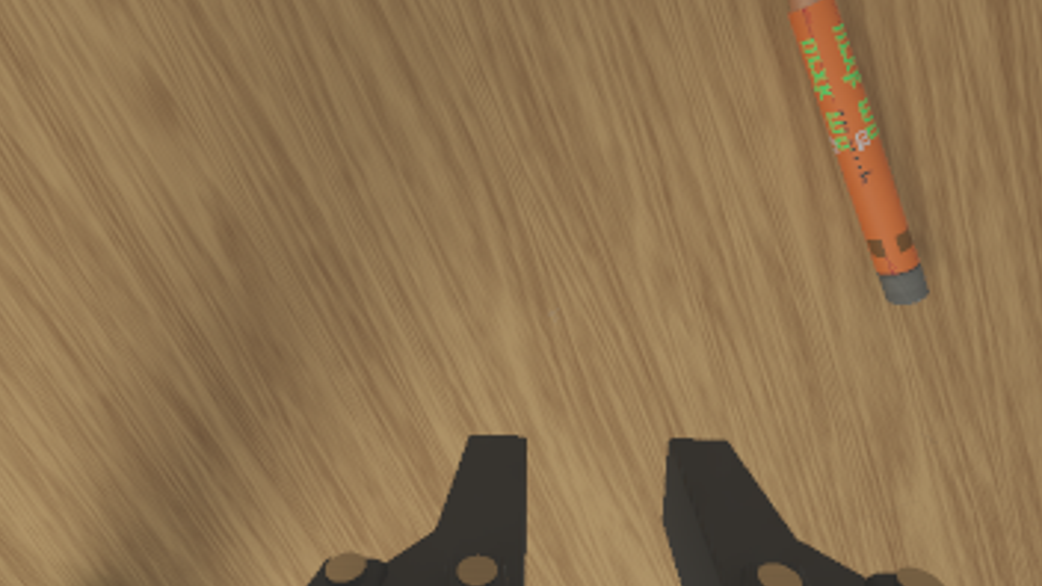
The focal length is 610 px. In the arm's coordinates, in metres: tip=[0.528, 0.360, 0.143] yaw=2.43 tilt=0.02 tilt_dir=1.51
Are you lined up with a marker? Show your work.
Marker: pixel (851, 125)
Where the gripper would land: (560, 262)
Error right in the image: about 0.093 m
Error up in the image: about 0.050 m
Image right, in the arm's axes = (cos(yaw), sin(yaw)) = (cos(2.43), sin(2.43)) = (-0.757, 0.653)
Image up, in the arm's axes = (-sin(yaw), cos(yaw)) = (-0.653, -0.757)
Move = error right * image right + error up * image up = 0.093 * (-0.757, 0.653) + 0.050 * (-0.653, -0.757) = (-0.103, 0.023) m
Goal = tip + move = (0.528, 0.360) + (-0.103, 0.023) = (0.425, 0.383) m
Distance to move = sqrt((-0.103)^2 + 0.023^2) = 0.106 m
Lined up (within 0.02 m)? 0.106 >= 0.02, so no
